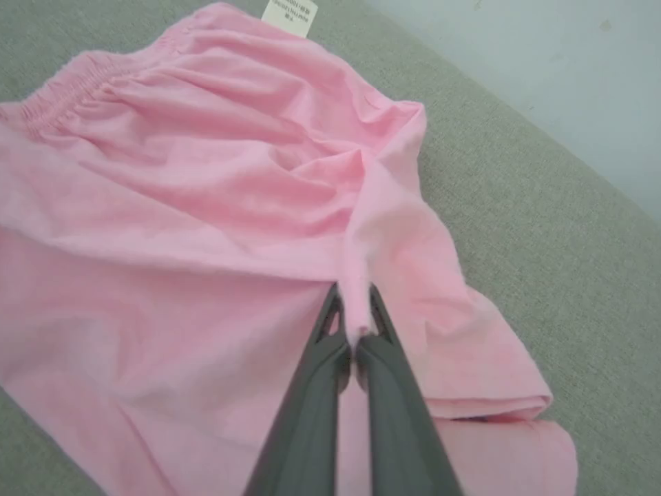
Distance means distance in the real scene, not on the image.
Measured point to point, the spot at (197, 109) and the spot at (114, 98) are 4 cm apart.
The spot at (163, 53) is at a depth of 19 cm.
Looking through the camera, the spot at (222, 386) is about 14 cm away.
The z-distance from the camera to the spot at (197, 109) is 17 cm.
